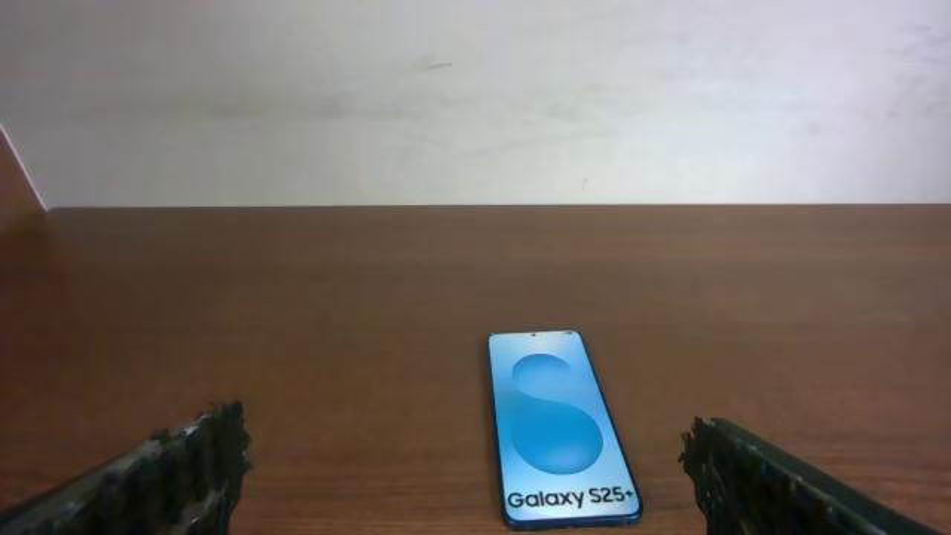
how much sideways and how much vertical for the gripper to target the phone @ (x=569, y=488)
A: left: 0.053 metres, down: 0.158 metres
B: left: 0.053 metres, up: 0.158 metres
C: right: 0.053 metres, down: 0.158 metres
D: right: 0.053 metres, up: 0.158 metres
C: right: 0.053 metres, down: 0.158 metres
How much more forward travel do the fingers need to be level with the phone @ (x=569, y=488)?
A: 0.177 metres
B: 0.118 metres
B: 0.118 metres
